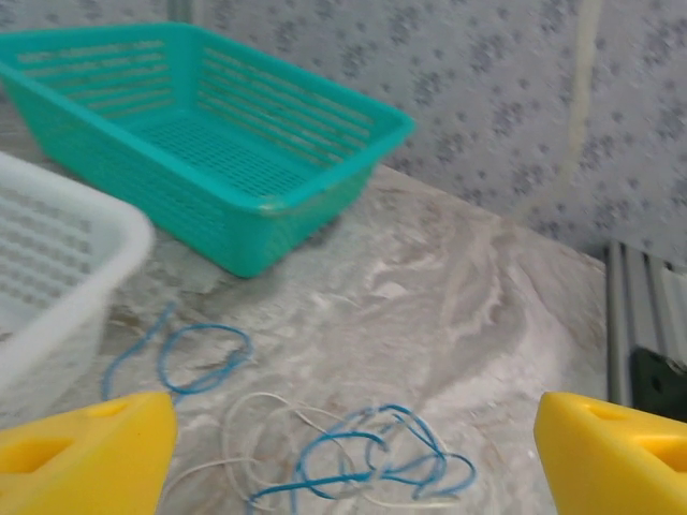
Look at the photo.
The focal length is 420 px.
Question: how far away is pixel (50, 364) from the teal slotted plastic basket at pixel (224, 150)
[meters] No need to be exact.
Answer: I'd say 0.36 meters.

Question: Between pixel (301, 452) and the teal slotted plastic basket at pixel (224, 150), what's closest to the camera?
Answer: It's pixel (301, 452).

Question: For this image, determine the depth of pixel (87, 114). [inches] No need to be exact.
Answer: Pixel (87, 114) sits about 12 inches away.

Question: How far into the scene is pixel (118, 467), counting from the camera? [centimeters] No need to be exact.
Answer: I'd say 7 centimeters.

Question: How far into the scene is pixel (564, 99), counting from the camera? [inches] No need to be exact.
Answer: Around 20 inches.

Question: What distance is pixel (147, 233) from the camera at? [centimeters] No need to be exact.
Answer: Looks like 22 centimeters.

